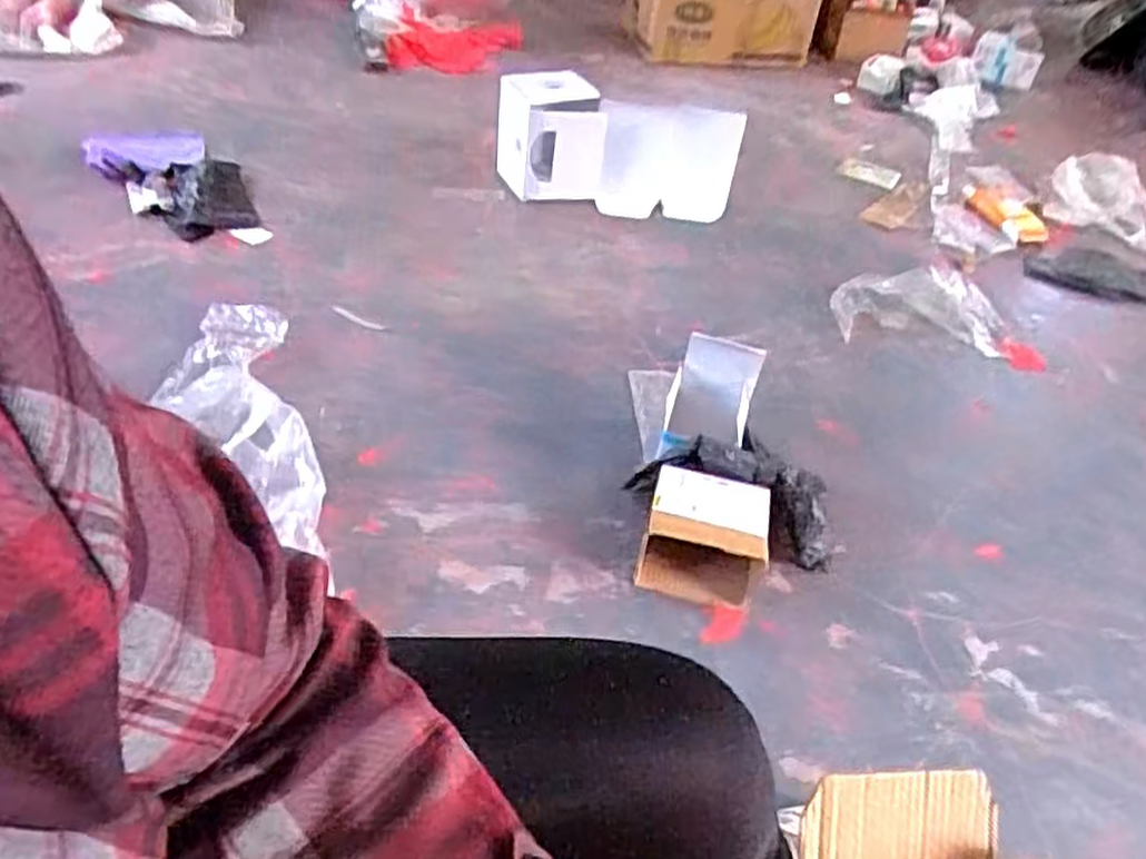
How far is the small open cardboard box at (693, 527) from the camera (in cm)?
96.0
